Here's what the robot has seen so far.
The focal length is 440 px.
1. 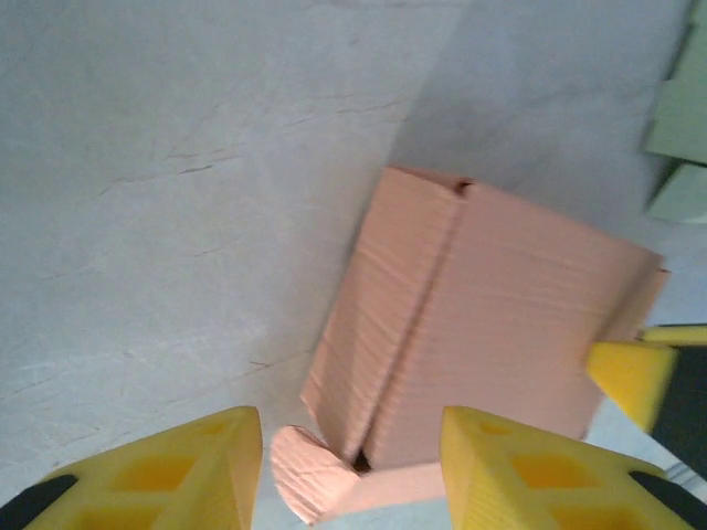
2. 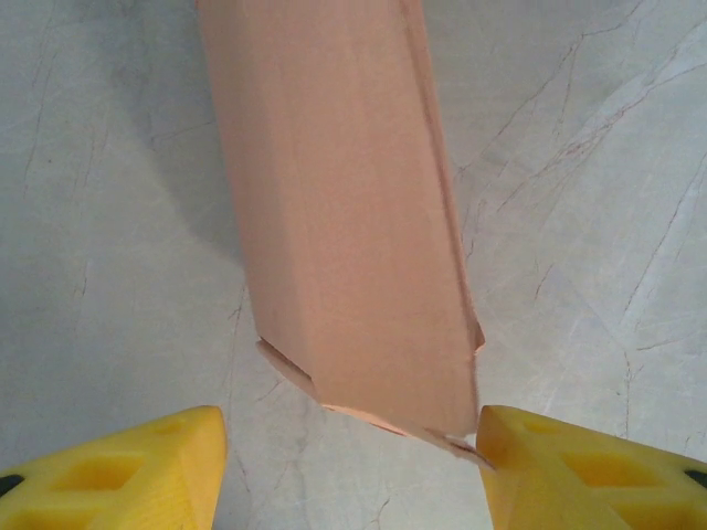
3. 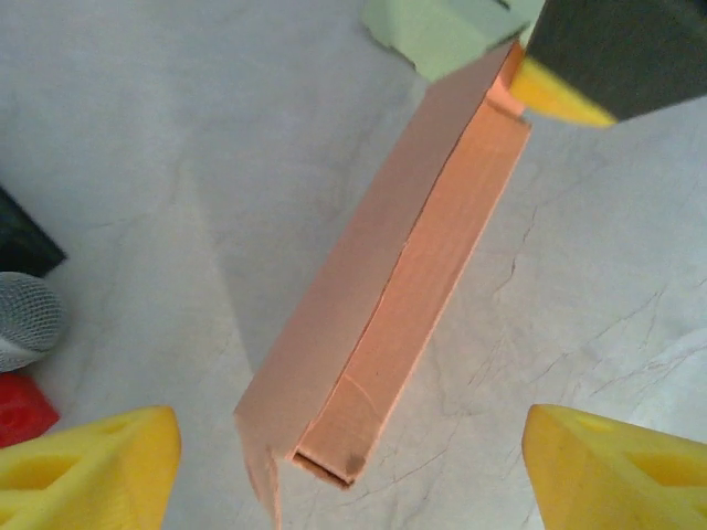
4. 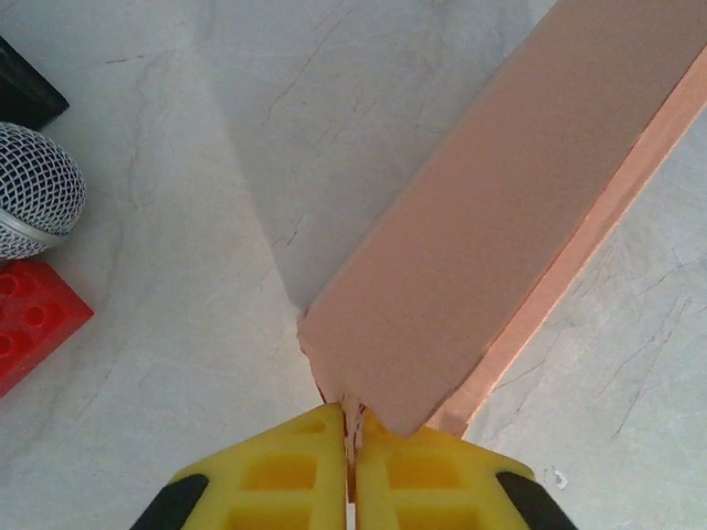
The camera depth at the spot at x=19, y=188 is 150 mm.
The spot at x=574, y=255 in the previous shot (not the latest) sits 262 mm from the camera.
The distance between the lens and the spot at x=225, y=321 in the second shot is 208 mm.
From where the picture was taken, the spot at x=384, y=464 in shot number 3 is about 222 mm away.
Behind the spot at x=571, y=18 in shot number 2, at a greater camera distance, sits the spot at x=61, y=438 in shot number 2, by 31 mm.
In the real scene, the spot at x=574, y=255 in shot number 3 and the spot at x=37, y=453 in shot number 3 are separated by 272 mm, point to point.
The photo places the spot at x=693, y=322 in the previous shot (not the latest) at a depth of 246 mm.
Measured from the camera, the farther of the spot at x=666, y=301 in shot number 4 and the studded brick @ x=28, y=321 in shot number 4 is the spot at x=666, y=301 in shot number 4.
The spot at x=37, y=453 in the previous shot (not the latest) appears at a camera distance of 71 mm.
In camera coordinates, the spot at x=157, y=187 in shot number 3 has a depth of 282 mm.
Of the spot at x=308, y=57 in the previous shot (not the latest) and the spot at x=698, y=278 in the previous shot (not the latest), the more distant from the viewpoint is the spot at x=308, y=57 in the previous shot (not the latest).
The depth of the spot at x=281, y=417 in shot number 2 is 208 mm.
